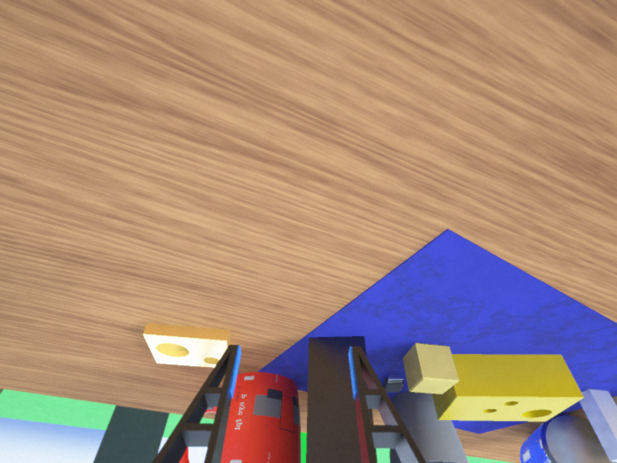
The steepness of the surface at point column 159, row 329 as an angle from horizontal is 90 degrees.
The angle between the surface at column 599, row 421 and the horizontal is 90 degrees.
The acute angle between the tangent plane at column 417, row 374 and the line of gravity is 0 degrees.
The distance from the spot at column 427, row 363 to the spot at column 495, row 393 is 6.2 cm.
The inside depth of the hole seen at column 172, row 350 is 0.6 cm.
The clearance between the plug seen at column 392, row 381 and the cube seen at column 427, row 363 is 3.5 cm.
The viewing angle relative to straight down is 45 degrees.
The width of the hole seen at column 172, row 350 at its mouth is 2.7 cm.
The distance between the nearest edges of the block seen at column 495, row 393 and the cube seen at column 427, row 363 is 0.4 cm.
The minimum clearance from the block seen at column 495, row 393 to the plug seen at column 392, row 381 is 2.8 cm.
